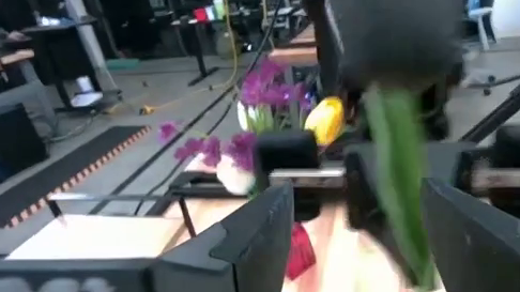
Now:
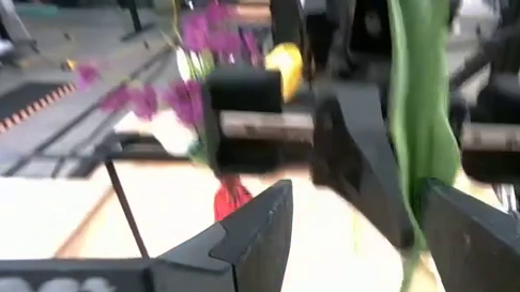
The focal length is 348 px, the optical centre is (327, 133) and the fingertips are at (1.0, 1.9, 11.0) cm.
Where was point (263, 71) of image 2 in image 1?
[302, 133]
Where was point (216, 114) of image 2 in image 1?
[267, 168]
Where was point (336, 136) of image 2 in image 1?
[363, 186]
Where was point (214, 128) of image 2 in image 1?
[263, 179]
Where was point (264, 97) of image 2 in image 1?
[304, 155]
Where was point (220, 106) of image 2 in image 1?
[270, 161]
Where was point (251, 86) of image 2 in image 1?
[292, 147]
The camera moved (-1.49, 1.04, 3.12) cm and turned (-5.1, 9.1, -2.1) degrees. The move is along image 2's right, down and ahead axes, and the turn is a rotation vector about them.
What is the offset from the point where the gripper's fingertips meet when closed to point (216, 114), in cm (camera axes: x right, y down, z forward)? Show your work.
Same point in image 1: (267, 168)
Lens distortion: small
Corrected for the turn = (267, 168) rotated by (5.1, -9.1, 2.1) degrees = (208, 134)
Shift in y = 134 − 114 = 20 px
Pixels from centre = 134 − 133 = 1 px
Depth = (focal length × move down − pixels from centre × move ahead) / shift = (348 × 1.04 − 1 × 3.12) / 20 = (361.92 − 3.12) / 20 = 358.8 / 20 = 17.9 cm
Right of the camera = (x − centre x) × depth / focal length = (216 − 327) × 17.9 / 348 = -5.7 cm
Down from the camera = (y − centre y) × depth / focal length = (114 − 133) × 17.9 / 348 = -1.0 cm
From the fingertips = (right, down, depth) − fingertips = (-5.7, -1.0, 17.9) − (1.0, 1.9, 11.0) = (-6.7, -2.9, 6.9) cm
Between the fingers? no
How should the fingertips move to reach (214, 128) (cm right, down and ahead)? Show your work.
Same point in image 1: (263, 179)
Lens distortion: small
Corrected for the turn = (263, 179) rotated by (5.1, -9.1, 2.1) degrees = (203, 146)
Shift in y = 146 − 128 = 18 px
Pixels from centre = 146 − 133 = 13 px
Depth = (focal length × move down − pixels from centre × move ahead) / shift = (348 × 1.04 − 13 × 3.12) / 18 = (361.92 − 40.56) / 18 = 321.36 / 18 = 17.9 cm
Right of the camera = (x − centre x) × depth / focal length = (214 − 327) × 17.9 / 348 = -5.8 cm
Down from the camera = (y − centre y) × depth / focal length = (128 − 133) × 17.9 / 348 = -0.3 cm
From the fingertips = (right, down, depth) − fingertips = (-5.8, -0.3, 17.9) − (1.0, 1.9, 11.0) = (-6.8, -2.2, 6.9) cm
Between the fingers? no
